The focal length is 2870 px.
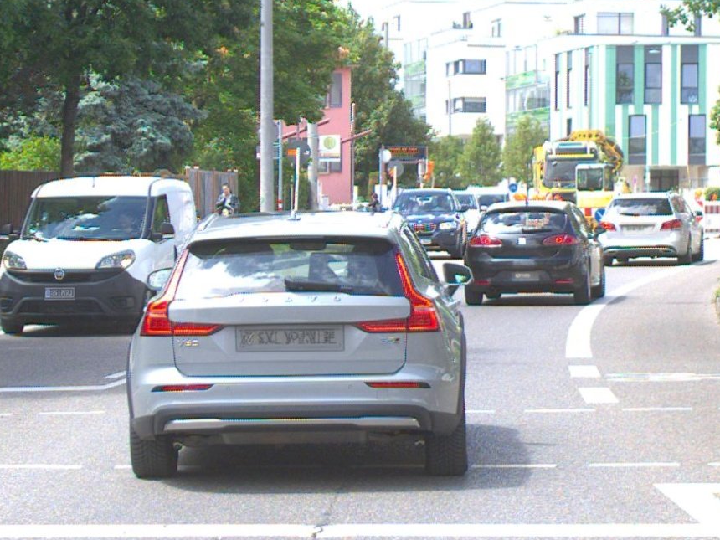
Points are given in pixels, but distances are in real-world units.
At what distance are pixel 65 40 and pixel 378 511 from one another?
36.5 m

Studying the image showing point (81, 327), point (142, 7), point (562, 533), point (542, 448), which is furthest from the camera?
point (142, 7)

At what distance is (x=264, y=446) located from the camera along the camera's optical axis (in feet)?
49.4

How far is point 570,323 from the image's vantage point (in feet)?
110

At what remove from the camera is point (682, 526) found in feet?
44.3

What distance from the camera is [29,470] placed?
654 inches

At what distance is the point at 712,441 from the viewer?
18.1 meters

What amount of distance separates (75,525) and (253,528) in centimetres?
89

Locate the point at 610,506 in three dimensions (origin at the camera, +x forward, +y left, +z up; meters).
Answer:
(14.45, -1.25, -1.18)

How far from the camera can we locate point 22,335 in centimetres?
3231

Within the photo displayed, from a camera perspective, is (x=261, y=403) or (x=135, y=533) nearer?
(x=135, y=533)

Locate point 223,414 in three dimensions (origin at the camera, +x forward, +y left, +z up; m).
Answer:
(14.73, 0.70, -0.73)

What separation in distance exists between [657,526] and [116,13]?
3715 cm

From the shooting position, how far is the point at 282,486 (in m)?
15.6

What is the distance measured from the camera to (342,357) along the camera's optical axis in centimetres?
1483

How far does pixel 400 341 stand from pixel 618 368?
10.8 meters

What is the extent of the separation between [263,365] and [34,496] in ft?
4.63

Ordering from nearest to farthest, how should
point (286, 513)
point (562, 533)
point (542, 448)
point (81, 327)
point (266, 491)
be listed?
point (562, 533) → point (286, 513) → point (266, 491) → point (542, 448) → point (81, 327)

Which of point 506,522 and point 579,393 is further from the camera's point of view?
point 579,393

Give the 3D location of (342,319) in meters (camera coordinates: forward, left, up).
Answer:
(14.75, 0.09, -0.25)

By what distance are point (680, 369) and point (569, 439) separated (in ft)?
23.3

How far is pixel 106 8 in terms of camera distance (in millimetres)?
49630

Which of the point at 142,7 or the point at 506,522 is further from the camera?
the point at 142,7
